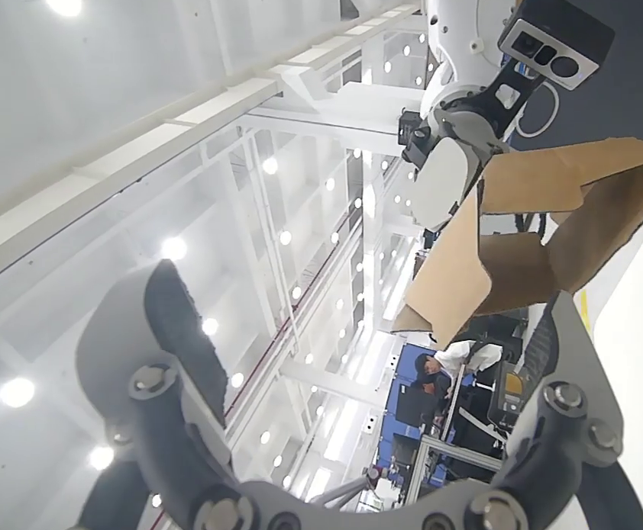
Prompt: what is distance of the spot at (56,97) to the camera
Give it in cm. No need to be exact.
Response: approx. 628 centimeters

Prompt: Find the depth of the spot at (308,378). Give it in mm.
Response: approx. 10041 millimeters

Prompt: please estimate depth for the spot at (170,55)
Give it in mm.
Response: approx. 7554 millimeters

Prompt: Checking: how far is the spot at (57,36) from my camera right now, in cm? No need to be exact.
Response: approx. 609 centimeters

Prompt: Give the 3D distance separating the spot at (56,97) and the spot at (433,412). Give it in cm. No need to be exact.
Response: approx. 738 centimeters

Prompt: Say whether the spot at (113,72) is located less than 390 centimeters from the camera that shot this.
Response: no

